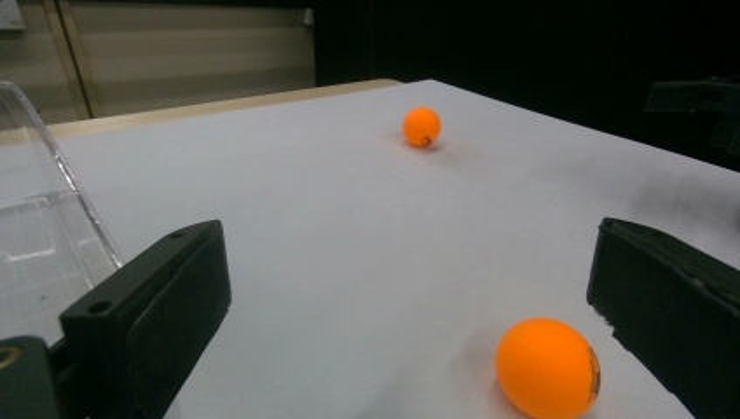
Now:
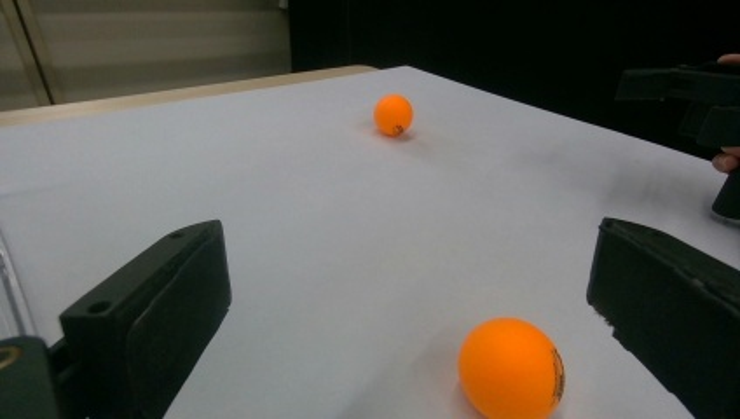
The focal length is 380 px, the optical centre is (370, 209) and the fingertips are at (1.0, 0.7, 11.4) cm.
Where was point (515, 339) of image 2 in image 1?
[552, 337]
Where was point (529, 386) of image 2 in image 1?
[567, 383]
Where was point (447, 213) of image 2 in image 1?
[476, 221]
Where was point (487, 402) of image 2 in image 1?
[526, 398]
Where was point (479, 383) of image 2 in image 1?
[516, 380]
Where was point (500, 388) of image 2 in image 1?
[538, 384]
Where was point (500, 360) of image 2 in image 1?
[538, 357]
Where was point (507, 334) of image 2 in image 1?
[543, 333]
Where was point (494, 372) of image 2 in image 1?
[532, 368]
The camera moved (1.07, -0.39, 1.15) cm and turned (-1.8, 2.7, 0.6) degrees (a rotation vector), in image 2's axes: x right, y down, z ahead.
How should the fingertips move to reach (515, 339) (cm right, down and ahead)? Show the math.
Match in image 1: (552, 337)
Lens distortion: small
Without the rotation = (552, 337) rotated by (1.8, -2.7, -0.6) degrees = (530, 320)
Disparity in y = 320 - 339 = -19 px
Pixels from centre = 320 - 209 = 111 px
Depth = (focal length * move down - pixels from centre * move ahead) / disparity = (380 * (-0.39) - 111 * 1.15) / (-19) = (-148.2 - 127.65) / (-19) = -275.85 / (-19) = 14.5 cm
Right of the camera = (x - centre x) * depth / focal length = (515 - 370) * 14.5 / 380 = 5.5 cm
Down from the camera = (y - centre y) * depth / focal length = (339 - 209) * 14.5 / 380 = 5.0 cm
Offset = (right, down, depth) - fingertips = (5.5, 5.0, 14.5) - (1.0, 0.7, 11.4) = (4.5, 4.3, 3.1) cm
Between the fingers? no
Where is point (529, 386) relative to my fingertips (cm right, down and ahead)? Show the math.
Match in image 1: (567, 383)
Lens distortion: small
Without the rotation = (567, 383) rotated by (1.8, -2.7, -0.6) degrees = (544, 363)
Disparity in y = 363 - 386 = -23 px
Pixels from centre = 363 - 209 = 154 px
Depth = (focal length * move down - pixels from centre * move ahead) / disparity = (380 * (-0.39) - 154 * 1.15) / (-23) = (-148.2 - 177.1) / (-23) = -325.3 / (-23) = 14.1 cm
Right of the camera = (x - centre x) * depth / focal length = (529 - 370) * 14.1 / 380 = 5.9 cm
Down from the camera = (y - centre y) * depth / focal length = (386 - 209) * 14.1 / 380 = 6.6 cm
Offset = (right, down, depth) - fingertips = (5.9, 6.6, 14.1) - (1.0, 0.7, 11.4) = (4.9, 5.9, 2.7) cm
Between the fingers? no
